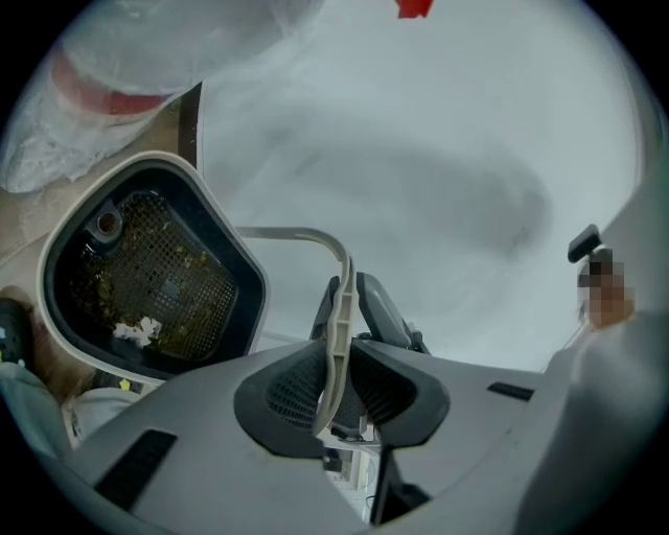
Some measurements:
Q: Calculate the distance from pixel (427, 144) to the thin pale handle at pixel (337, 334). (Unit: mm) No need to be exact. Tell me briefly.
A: Roughly 342 mm in a straight line.
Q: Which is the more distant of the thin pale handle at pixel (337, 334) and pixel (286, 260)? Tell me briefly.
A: It's pixel (286, 260).
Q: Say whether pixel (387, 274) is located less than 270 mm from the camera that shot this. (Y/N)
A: N.
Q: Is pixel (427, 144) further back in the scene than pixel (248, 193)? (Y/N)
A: N.
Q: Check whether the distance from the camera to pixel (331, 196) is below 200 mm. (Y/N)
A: N.
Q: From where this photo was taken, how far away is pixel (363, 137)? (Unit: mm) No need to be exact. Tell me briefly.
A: Around 239 mm.
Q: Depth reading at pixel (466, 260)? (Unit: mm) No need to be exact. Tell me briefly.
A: Roughly 308 mm from the viewpoint.
